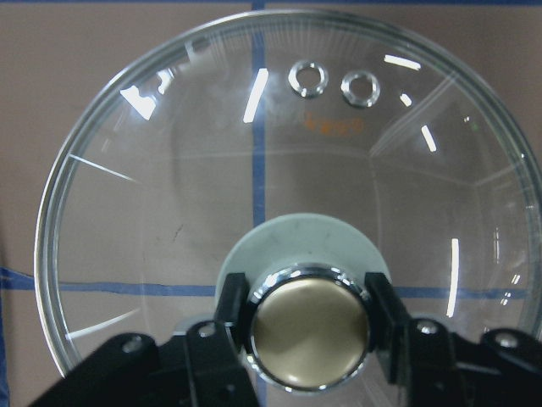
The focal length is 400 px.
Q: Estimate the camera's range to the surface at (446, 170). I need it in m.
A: Approximately 0.310 metres.
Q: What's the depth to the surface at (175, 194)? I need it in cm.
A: Approximately 32.6 centimetres.
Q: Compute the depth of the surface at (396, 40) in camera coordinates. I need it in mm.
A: Approximately 195 millimetres.
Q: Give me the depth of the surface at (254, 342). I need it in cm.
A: Approximately 13.3 centimetres.
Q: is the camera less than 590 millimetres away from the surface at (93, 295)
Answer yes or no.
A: Yes.
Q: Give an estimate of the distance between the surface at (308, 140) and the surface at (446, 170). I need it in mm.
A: Approximately 111 millimetres.
